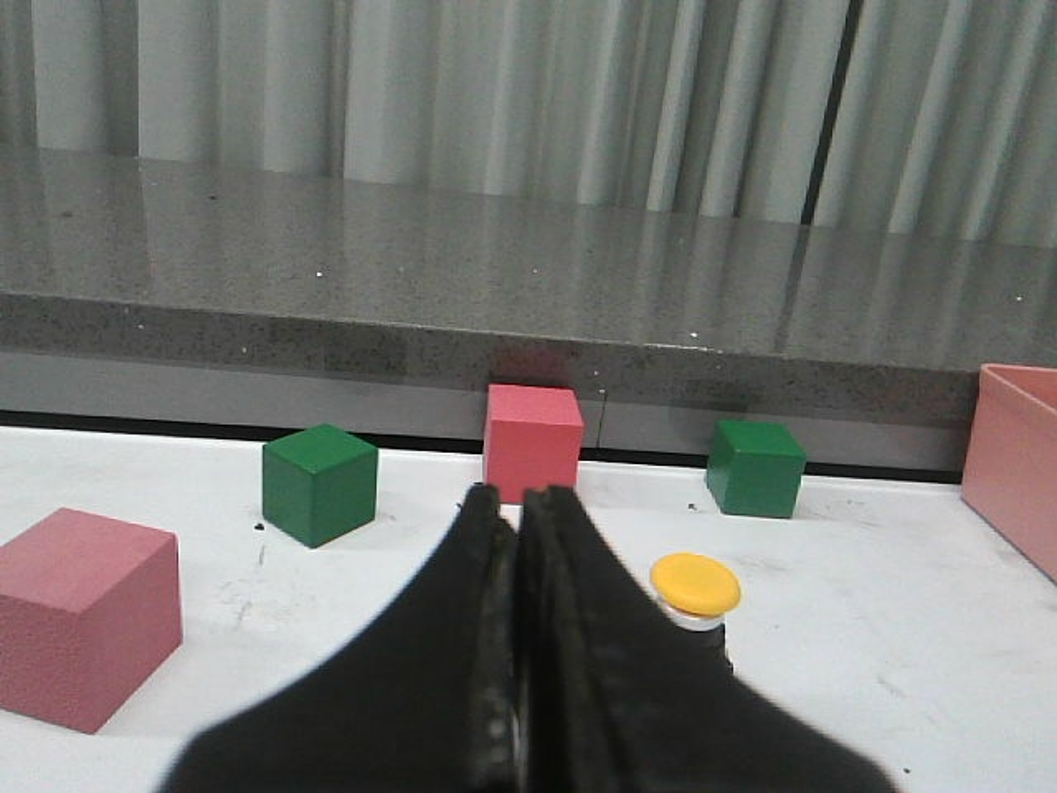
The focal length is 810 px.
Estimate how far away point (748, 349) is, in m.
0.590
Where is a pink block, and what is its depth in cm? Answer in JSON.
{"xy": [80, 612], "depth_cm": 30.7}
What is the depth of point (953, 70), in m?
1.148
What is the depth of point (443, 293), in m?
0.644
